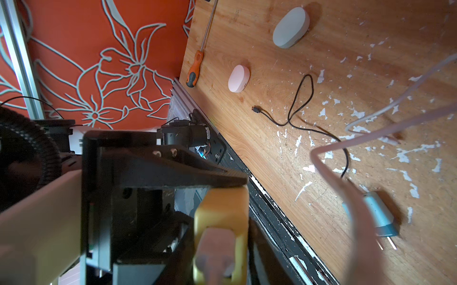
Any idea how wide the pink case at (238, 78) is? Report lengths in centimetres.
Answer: 4.6 centimeters
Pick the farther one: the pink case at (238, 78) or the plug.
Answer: the pink case
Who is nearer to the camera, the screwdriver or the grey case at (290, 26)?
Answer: the grey case
